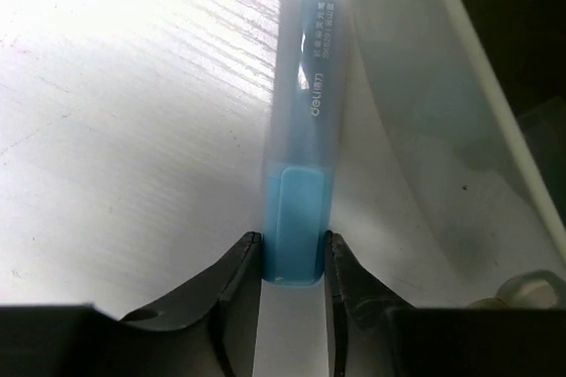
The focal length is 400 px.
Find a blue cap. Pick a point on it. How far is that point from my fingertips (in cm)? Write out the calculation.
Where the fingertips would meet: at (293, 242), depth ≈ 14.9 cm
Blue cap: at (298, 196), depth ≈ 13.7 cm
Ahead = object depth - fingertip depth = 13.7 - 14.9 = -1.2 cm
Right of the fingertips ≈ 0.2 cm
Down from the fingertips ≈ -1.7 cm
Straight-line distance = sqrt(ahead^2 + right^2 + down^2) = sqrt((-1.2)^2 + 0.2^2 + (-1.7)^2) = 2.1 cm
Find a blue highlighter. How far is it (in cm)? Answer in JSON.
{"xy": [313, 6], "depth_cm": 13.2}
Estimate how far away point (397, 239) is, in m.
0.16
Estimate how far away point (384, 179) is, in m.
0.15
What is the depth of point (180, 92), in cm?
14.0
